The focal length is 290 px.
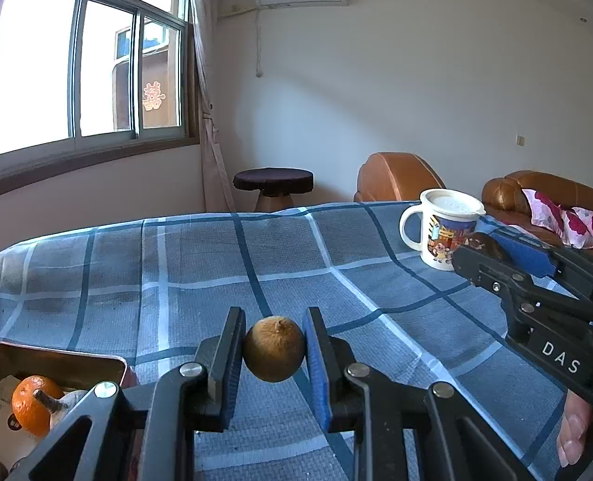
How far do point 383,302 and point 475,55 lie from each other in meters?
2.792

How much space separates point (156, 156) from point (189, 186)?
49.8 centimetres

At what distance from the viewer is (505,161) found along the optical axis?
2113mm

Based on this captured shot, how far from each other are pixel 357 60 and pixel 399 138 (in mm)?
772

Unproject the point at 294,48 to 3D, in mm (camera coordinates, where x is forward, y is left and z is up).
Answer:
(2090, -18, 1677)

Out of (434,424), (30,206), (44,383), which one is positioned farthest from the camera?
(30,206)

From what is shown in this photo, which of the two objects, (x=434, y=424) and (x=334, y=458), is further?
(x=334, y=458)

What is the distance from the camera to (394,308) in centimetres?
29.0

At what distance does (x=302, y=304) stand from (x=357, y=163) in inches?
90.78

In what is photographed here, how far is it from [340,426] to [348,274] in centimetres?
29.3

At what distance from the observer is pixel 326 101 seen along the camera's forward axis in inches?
88.47

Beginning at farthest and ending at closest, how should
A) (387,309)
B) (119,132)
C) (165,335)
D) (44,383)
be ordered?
(119,132)
(387,309)
(165,335)
(44,383)

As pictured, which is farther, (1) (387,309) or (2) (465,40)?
(2) (465,40)

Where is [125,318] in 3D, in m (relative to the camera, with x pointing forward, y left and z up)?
(0.248, 0.174, -0.082)

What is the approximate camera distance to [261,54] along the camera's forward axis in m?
2.146

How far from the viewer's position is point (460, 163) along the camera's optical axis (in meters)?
2.230

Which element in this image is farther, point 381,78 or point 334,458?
point 381,78

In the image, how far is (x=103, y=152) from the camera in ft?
3.892

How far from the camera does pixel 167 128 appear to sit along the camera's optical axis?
6.080 feet

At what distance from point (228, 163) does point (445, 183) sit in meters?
2.033

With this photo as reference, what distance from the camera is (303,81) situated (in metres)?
2.200

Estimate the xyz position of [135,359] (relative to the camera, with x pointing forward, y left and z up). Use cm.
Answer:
(20.2, 13.7, -10.3)

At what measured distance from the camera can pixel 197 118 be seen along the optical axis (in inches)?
84.12
